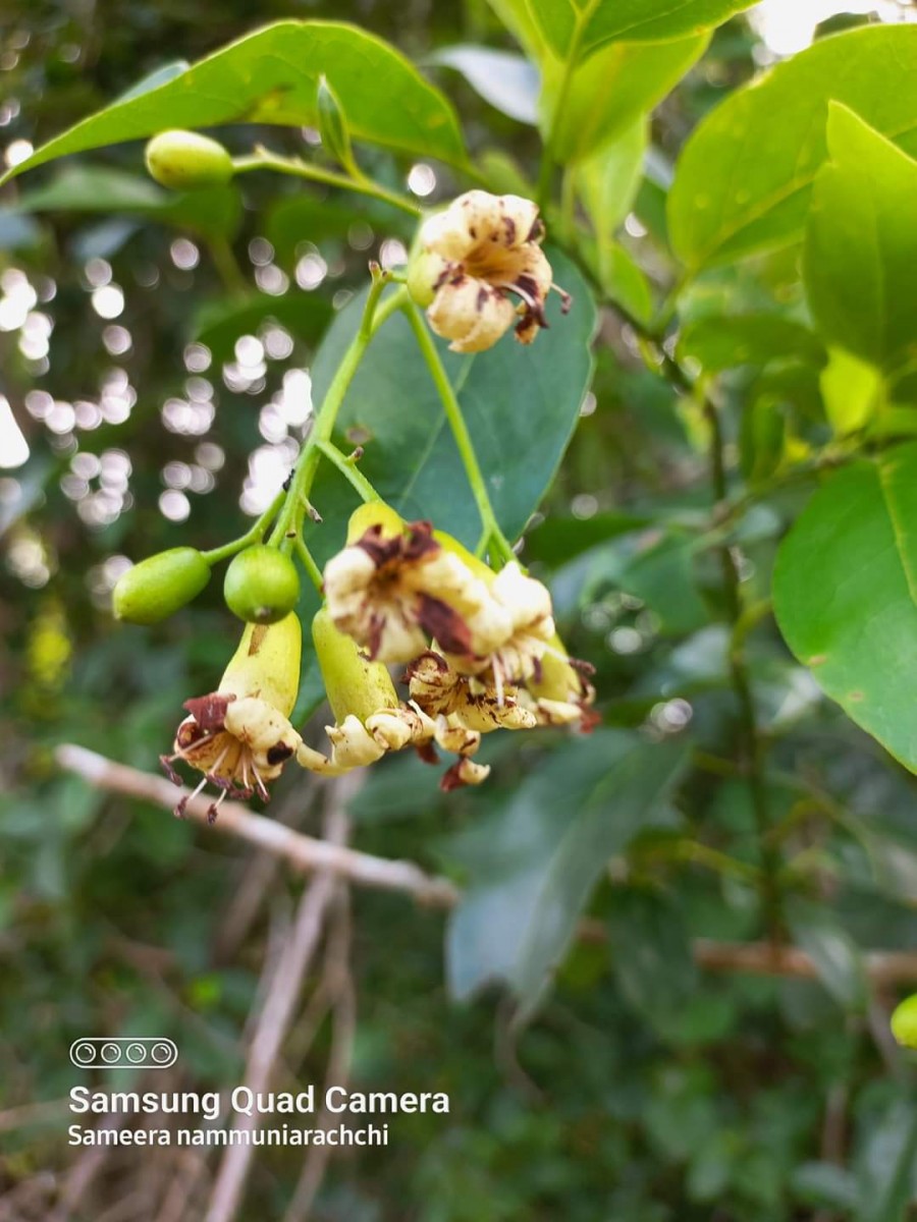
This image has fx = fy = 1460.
- the green fruit at <160, 586> depth from viewpoint: 0.132 m
- closer: the flower at <245, 717> or the green leaf at <491, 409>: the flower
- sensor-to-bare branch at <261, 831> distance: 0.278 m
